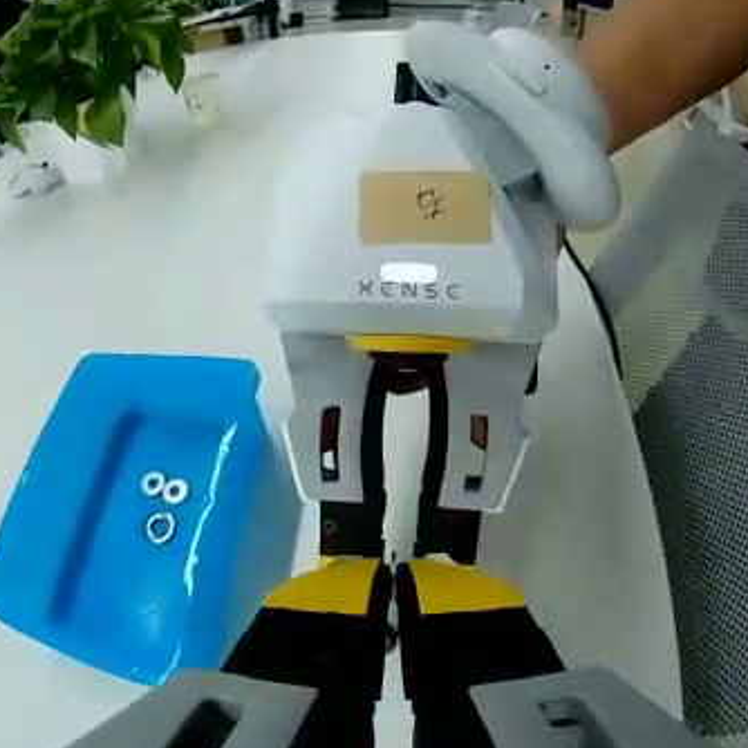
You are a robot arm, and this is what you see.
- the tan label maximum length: 25 mm.
